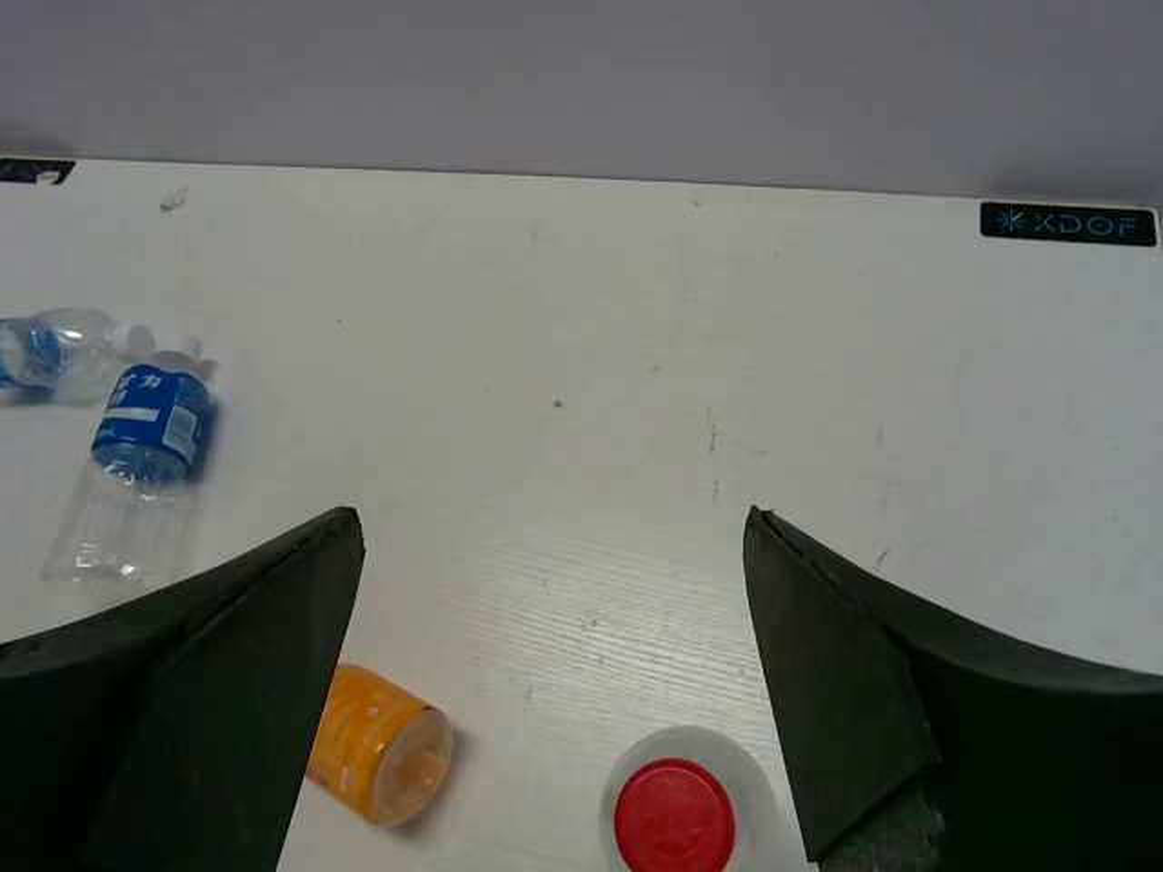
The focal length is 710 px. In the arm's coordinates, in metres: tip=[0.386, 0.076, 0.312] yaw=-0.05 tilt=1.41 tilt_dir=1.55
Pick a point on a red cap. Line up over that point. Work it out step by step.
Red cap: at (673, 812)
Where the gripper would land: (663, 730)
Offset right in the image: about 0.018 m
Offset up in the image: about -0.051 m
Image right, in the arm's axes = (cos(yaw), sin(yaw)) = (cos(-0.05), sin(-0.05)) = (0.999, -0.050)
Image up, in the arm's axes = (-sin(yaw), cos(yaw)) = (0.050, 0.999)
Move = offset right * image right + offset up * image up = 0.018 * (0.999, -0.050) + (-0.051) * (0.050, 0.999) = (0.015, -0.052) m
Goal = tip + move = (0.386, 0.076) + (0.015, -0.052) = (0.401, 0.024) m
Length of the move = sqrt(0.015^2 + (-0.052)^2) = 0.054 m
Lined up to begin with (within 0.02 m)? 0.054 >= 0.02, so no
